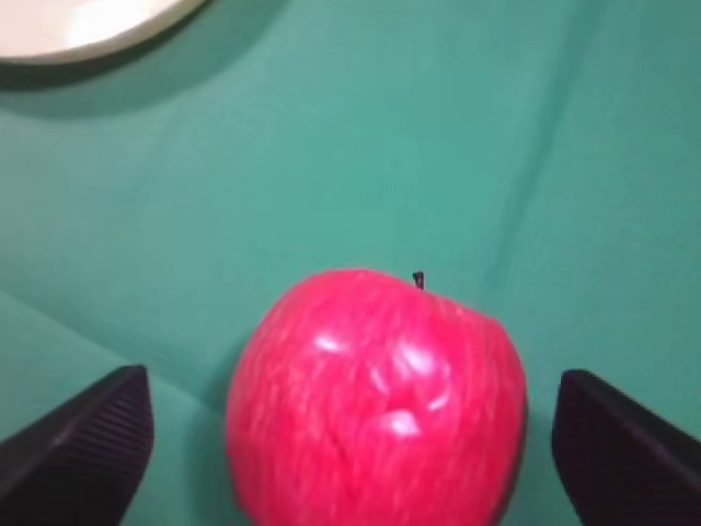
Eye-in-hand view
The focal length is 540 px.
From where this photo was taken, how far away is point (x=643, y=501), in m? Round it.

0.09 m

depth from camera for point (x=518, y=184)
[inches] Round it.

8 in

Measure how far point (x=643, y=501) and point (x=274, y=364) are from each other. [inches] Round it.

3 in

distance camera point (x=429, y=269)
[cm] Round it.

19 cm

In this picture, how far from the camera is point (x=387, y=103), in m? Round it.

0.20 m

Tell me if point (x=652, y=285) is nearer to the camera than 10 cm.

nope

